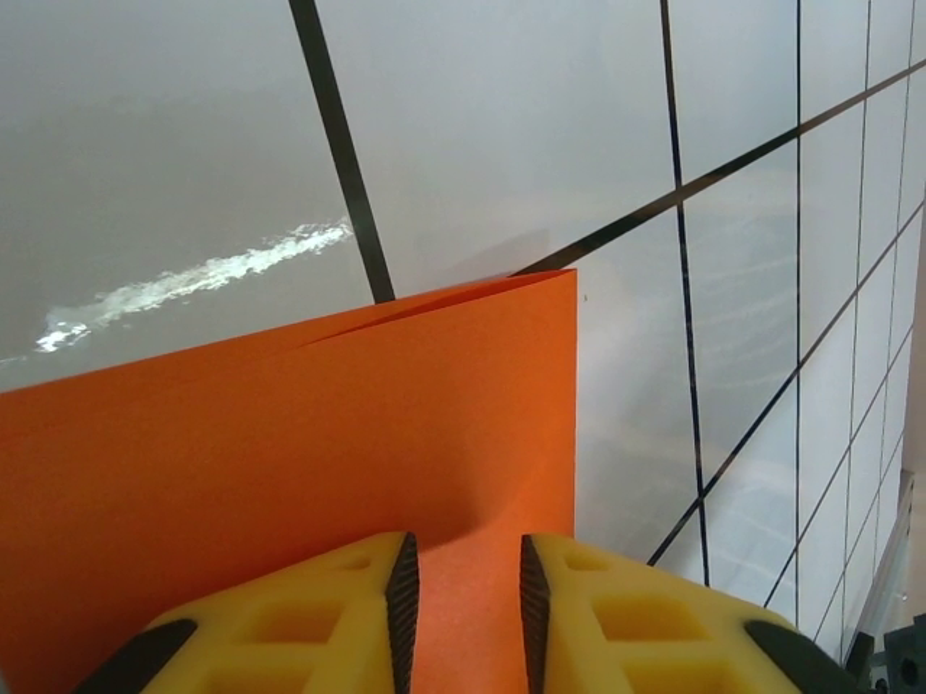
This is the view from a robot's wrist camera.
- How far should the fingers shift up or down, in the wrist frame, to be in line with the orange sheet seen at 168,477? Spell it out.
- up by three centimetres
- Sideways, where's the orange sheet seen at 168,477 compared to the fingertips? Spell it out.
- left by four centimetres
